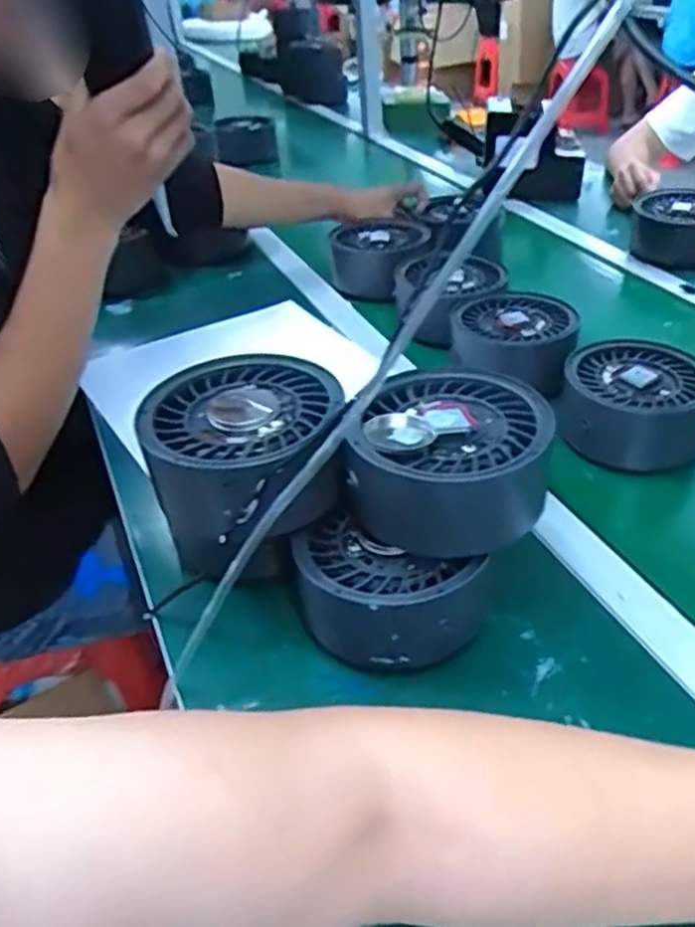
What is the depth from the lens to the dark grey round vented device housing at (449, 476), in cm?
50.1
